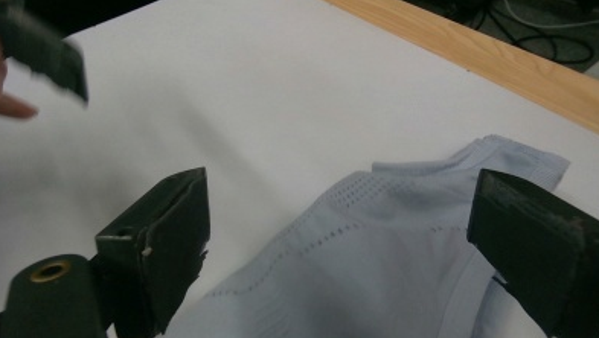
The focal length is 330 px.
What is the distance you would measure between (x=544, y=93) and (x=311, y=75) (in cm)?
22.9

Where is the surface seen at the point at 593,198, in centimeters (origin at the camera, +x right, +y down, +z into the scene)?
(20.3, 2.0, 22.3)

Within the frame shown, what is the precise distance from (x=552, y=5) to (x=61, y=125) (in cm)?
194.3

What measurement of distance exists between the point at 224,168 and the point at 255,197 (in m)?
0.041

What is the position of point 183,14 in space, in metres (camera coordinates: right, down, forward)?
(-0.154, -0.206, 0.442)

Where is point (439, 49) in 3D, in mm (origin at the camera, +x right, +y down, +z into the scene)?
(161, -137, 375)

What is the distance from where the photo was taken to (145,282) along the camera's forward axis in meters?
0.064

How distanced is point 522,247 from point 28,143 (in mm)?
390

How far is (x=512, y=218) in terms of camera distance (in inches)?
2.99

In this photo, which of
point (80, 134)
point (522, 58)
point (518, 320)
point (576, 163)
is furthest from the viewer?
point (522, 58)

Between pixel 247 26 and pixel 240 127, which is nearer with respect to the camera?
pixel 240 127

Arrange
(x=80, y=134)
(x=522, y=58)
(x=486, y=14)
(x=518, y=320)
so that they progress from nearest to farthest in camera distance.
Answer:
(x=518, y=320), (x=80, y=134), (x=522, y=58), (x=486, y=14)

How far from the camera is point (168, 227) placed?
0.236 ft

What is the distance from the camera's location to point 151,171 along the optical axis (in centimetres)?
27.8

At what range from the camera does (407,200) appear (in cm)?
20.8

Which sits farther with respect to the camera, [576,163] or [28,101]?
[28,101]

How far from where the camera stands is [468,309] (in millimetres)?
177

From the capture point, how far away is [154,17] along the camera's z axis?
1.462ft

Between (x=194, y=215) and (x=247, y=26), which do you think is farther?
(x=247, y=26)

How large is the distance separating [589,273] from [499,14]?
1809mm

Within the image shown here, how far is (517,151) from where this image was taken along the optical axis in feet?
0.662

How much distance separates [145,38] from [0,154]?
200mm

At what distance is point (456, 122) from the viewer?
0.909 ft
